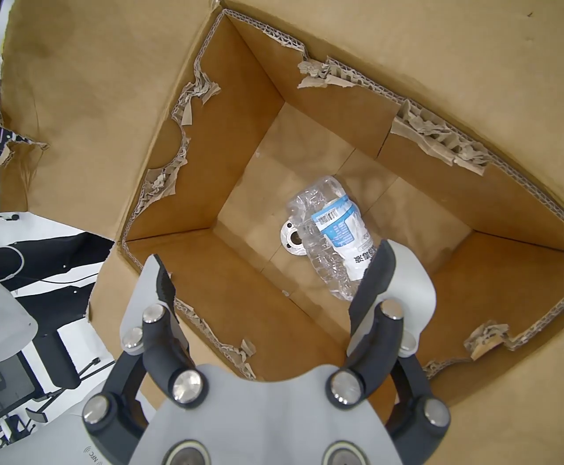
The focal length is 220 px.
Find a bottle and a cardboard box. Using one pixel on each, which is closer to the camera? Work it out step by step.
Bottle: pixel (335, 238), depth: about 23.3 cm
Cardboard box: pixel (265, 118), depth: about 28.4 cm
Comparison: 23.3 < 28.4
Answer: bottle
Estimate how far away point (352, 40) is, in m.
0.114
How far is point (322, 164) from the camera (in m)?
0.286
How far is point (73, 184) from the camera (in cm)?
18.4
